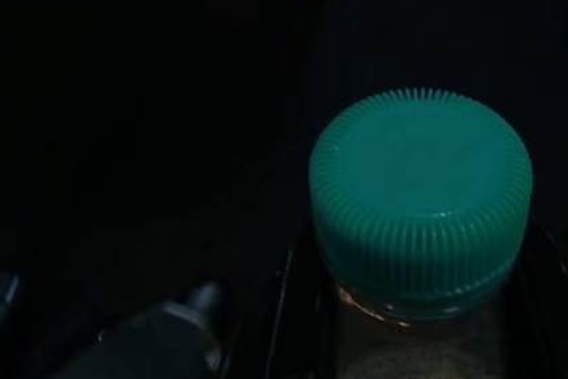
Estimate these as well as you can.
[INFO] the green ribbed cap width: 3 centimetres
